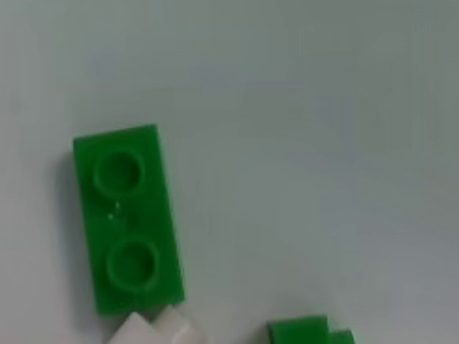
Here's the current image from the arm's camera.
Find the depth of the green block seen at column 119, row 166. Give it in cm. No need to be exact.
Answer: 21 cm
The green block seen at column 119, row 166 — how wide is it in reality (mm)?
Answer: 15 mm
